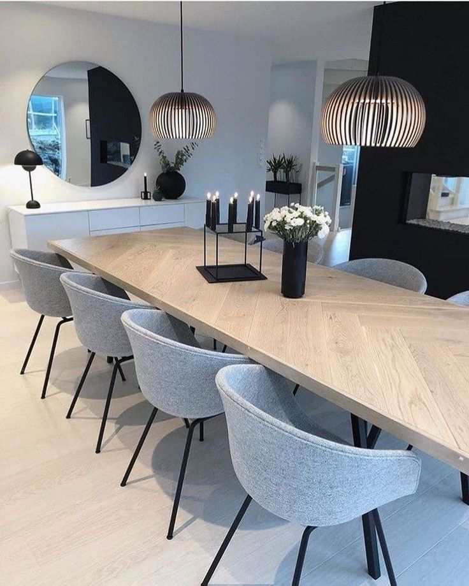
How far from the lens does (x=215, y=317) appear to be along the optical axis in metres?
1.96

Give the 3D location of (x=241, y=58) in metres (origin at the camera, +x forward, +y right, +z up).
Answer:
(5.64, 0.08, 2.69)

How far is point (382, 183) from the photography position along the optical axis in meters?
4.49

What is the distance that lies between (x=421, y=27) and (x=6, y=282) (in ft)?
13.9

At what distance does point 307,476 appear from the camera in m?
1.24

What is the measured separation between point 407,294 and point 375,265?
53cm

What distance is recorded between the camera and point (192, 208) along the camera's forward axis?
509 cm

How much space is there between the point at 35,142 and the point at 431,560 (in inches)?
173

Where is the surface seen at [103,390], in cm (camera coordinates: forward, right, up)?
(284, -76, -56)

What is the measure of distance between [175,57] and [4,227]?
246 centimetres

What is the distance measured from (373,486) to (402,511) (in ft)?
2.84

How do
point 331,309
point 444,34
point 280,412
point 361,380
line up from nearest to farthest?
point 361,380 → point 280,412 → point 331,309 → point 444,34

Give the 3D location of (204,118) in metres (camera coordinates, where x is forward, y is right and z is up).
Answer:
(2.96, -0.18, 1.05)

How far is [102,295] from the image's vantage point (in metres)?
2.15

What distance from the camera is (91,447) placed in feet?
7.67

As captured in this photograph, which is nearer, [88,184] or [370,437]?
[370,437]

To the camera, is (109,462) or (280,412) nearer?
(280,412)

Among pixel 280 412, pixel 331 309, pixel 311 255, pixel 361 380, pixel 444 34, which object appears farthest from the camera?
pixel 444 34

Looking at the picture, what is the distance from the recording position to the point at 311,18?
4.54 metres

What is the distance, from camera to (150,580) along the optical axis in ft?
5.47

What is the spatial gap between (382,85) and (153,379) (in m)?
1.46

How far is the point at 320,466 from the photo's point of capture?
1.22 metres

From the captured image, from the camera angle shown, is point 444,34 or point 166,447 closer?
point 166,447
